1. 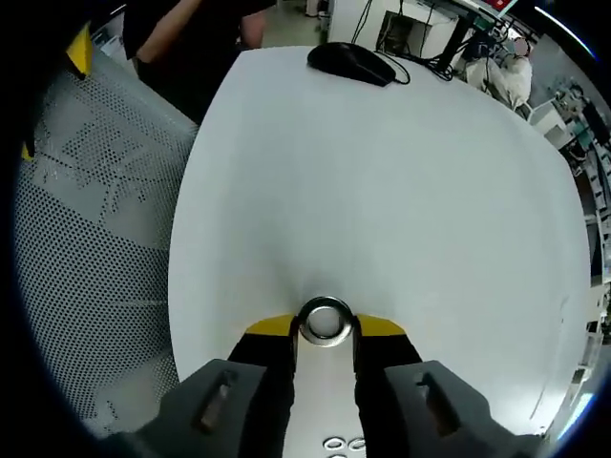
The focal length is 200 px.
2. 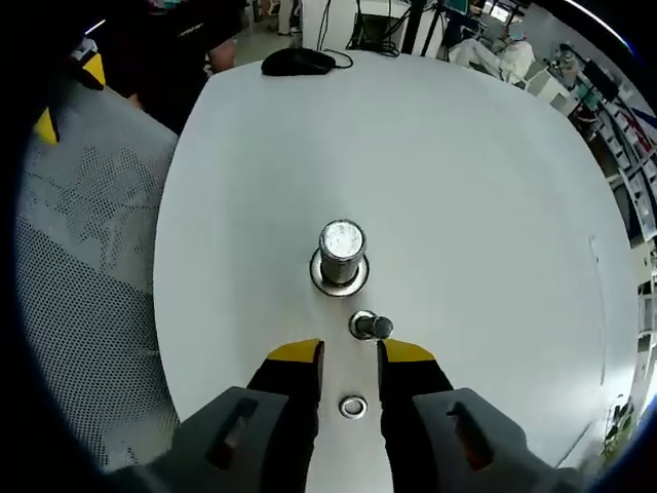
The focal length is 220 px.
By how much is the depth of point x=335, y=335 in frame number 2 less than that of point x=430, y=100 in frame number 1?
6.4 centimetres

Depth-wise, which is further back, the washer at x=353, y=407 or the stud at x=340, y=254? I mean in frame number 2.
the washer

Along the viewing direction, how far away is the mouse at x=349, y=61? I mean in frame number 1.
17.7 centimetres

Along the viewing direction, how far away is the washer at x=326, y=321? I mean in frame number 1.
12.4 centimetres

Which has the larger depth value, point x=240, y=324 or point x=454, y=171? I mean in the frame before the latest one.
point x=454, y=171

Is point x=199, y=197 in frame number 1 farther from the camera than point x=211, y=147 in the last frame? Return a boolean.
false

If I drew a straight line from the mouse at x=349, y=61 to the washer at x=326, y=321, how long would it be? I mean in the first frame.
26.8 centimetres

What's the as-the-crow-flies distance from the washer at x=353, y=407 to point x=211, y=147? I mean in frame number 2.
27.6 centimetres

